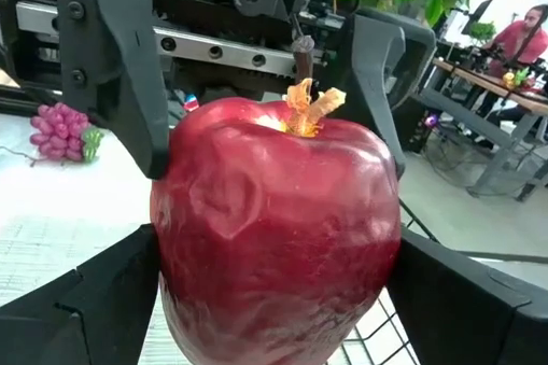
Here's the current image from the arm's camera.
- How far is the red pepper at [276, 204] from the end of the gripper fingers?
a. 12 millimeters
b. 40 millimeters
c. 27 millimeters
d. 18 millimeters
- b
